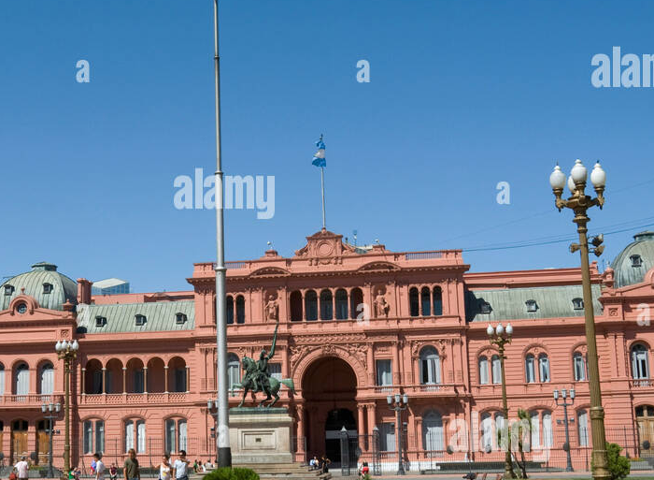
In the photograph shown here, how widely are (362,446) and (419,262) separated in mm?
14072

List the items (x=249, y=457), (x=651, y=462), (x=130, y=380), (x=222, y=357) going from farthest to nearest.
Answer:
1. (x=130, y=380)
2. (x=651, y=462)
3. (x=249, y=457)
4. (x=222, y=357)

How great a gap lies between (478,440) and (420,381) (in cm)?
567

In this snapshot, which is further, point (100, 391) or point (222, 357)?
point (100, 391)

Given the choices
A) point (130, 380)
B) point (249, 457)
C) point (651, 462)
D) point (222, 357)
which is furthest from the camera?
point (130, 380)

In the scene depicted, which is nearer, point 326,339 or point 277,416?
point 277,416

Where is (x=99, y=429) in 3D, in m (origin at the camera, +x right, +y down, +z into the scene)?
(-17.57, 14.70, 71.68)

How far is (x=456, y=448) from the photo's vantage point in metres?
67.6

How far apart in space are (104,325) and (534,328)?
33.5 m

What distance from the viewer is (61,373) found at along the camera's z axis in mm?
72381

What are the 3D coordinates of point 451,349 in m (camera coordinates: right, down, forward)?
(8.92, 7.91, 69.66)

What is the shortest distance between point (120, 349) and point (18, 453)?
11.0 metres

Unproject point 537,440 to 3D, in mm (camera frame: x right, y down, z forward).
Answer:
(14706, 14089, 68550)

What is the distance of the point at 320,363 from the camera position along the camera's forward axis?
72842 millimetres

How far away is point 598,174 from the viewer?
2617 cm

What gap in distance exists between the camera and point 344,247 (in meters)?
71.7

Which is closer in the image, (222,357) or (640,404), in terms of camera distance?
(222,357)

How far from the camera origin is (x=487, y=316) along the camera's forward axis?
2829 inches

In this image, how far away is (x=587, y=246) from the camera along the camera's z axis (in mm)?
26579

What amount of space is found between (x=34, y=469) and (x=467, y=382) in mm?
31238

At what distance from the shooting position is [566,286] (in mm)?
73264

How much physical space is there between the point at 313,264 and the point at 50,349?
21.6m

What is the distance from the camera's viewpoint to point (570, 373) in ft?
228
